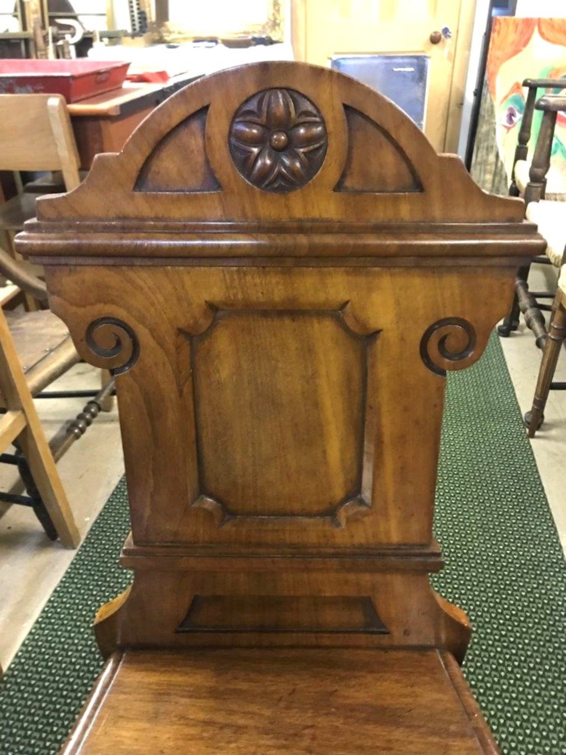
Distance, the carved flower rosette @ [278, 140] to the raised panel molding @ [281, 414]? They're about 9.8 inches apart.
Teleop here, how wide is the raised panel molding @ [281, 414] so I can set the jaws? 6.4 inches wide.
gripper aperture needed for the carved flower rosette? Approximately 3.3 inches.
Give the depth of the raised panel molding @ [281, 414] relative to the camera. 35.3 inches from the camera.
